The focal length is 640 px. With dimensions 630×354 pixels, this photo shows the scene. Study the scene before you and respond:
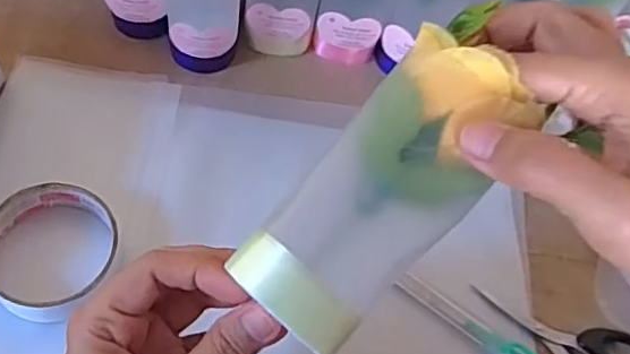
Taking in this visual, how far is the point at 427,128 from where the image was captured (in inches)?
9.48

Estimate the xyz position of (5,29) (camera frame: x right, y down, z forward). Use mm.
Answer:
(-240, -115, 464)

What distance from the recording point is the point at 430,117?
0.241 metres

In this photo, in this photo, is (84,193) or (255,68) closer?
(84,193)

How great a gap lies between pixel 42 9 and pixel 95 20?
4.6 cm

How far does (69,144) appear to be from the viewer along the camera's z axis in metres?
0.417

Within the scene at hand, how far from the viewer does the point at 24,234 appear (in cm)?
38.4

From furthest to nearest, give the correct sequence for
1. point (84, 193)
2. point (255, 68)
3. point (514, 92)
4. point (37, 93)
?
point (255, 68) > point (37, 93) > point (84, 193) > point (514, 92)

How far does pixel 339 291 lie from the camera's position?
0.795 feet

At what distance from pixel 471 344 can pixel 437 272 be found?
4.8cm

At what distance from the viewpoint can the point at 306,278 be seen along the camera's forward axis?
0.230 metres

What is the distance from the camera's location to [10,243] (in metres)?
0.378

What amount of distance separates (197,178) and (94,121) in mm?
85

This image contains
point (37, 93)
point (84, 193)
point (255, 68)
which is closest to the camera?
point (84, 193)

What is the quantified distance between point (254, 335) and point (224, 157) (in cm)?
21.2

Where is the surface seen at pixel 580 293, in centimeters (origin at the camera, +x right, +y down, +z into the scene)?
(16.1, 7.2, 42.6)

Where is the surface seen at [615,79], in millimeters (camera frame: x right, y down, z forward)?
(102, -34, 237)

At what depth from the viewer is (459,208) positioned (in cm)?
25.1

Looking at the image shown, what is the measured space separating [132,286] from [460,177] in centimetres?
13.2

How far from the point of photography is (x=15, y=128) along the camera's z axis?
0.412m

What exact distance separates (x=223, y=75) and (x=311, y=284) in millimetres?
285

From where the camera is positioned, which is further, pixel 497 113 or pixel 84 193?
pixel 84 193

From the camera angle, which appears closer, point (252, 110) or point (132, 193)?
point (132, 193)
